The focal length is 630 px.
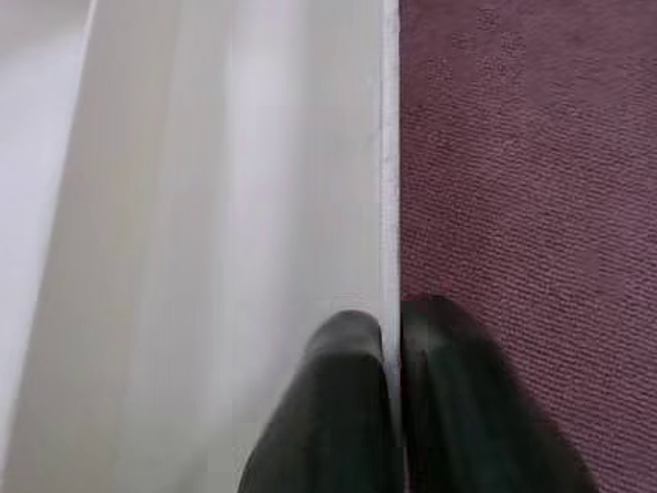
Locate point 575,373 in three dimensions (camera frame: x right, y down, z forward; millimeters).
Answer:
(57, 29, 141)

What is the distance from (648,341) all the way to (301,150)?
0.101 m

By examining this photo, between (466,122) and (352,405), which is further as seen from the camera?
(466,122)

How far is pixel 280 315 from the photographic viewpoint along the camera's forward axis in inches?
6.05

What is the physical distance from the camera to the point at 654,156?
16.1cm

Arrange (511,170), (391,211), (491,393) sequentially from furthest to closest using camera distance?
(511,170)
(391,211)
(491,393)

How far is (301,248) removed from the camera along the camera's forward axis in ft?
0.532

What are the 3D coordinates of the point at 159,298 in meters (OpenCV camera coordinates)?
(-0.043, 0.013, 0.160)

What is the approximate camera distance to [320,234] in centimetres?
16.3

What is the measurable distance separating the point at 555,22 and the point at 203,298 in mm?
126

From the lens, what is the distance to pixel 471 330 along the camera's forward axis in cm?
7.7

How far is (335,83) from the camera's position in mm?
185

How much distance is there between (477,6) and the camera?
18.3cm

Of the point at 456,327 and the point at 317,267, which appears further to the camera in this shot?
the point at 317,267

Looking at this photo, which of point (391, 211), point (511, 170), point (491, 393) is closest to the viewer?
point (491, 393)

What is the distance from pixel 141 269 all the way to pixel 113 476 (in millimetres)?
53

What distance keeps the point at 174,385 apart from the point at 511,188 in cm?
9.6

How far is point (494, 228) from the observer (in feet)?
0.508

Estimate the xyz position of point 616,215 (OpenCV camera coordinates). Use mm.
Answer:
(72, -8, 155)

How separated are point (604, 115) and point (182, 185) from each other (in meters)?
0.116

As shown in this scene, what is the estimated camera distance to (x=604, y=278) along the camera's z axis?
0.149 metres

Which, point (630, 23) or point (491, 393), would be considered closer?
point (491, 393)

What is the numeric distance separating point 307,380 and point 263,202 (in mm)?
103
